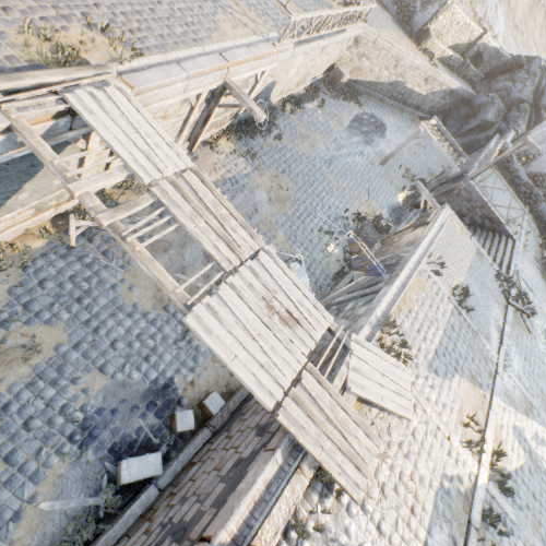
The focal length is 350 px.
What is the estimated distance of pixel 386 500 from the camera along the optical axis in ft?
20.7

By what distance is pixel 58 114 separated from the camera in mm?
6131

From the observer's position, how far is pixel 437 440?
25.1 feet

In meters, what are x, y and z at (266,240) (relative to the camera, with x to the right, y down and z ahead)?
(-0.16, -1.14, 12.18)

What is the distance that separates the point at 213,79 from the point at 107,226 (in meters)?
5.86

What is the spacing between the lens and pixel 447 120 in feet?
91.3

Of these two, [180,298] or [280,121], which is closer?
[180,298]

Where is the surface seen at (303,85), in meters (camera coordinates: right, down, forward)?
(1.64, -9.88, 18.00)

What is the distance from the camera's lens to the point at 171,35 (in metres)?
8.88

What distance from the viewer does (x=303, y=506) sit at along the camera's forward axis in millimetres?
5481

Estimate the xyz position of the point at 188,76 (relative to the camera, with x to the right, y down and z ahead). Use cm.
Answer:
(-201, -473, 843)

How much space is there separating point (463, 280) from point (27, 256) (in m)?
12.6

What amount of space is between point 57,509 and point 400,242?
41.6 feet

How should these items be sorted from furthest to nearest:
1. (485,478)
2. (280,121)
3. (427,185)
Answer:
(427,185) → (280,121) → (485,478)

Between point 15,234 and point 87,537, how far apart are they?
6.17 m

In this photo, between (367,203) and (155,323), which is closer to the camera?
(155,323)

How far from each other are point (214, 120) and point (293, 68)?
503 centimetres

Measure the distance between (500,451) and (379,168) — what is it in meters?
15.1

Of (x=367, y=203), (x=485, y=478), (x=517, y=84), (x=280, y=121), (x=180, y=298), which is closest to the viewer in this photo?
(x=180, y=298)

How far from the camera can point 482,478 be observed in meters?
7.80

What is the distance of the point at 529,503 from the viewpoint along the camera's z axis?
8396mm

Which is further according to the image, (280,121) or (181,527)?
(280,121)

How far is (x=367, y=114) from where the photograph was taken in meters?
21.9
